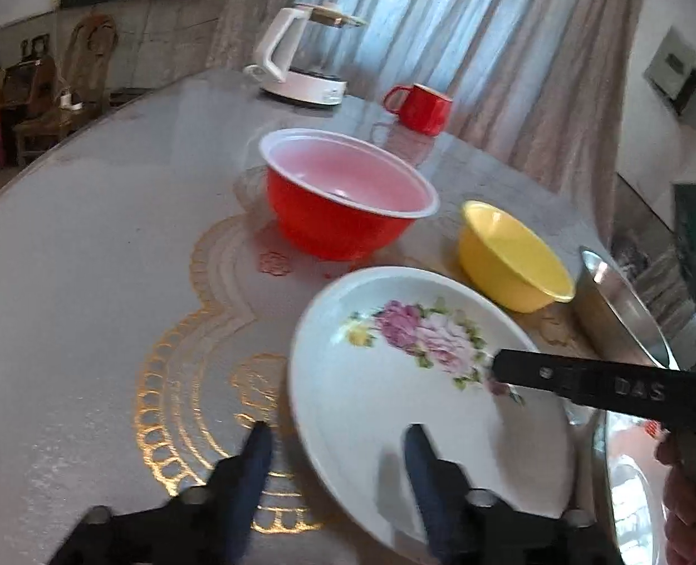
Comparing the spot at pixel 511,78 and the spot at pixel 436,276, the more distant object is the spot at pixel 511,78.
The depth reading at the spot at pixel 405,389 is 6.0 inches.
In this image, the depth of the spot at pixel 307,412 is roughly 4.3 inches.
